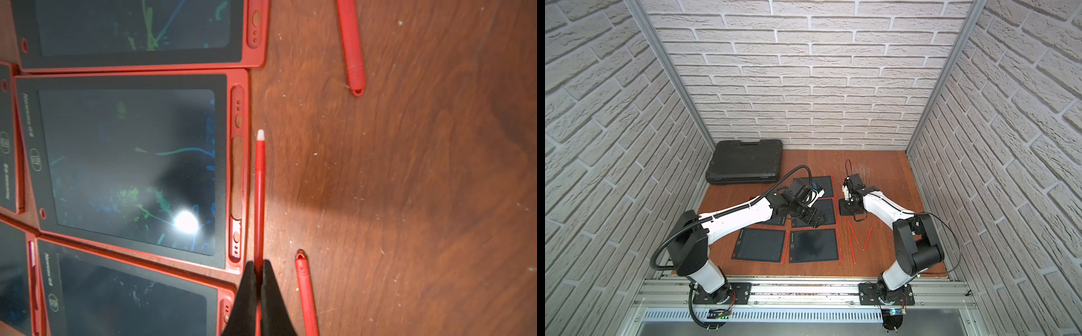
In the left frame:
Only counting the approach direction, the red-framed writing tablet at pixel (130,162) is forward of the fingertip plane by 75 millimetres.
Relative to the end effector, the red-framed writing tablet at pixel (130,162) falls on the left.
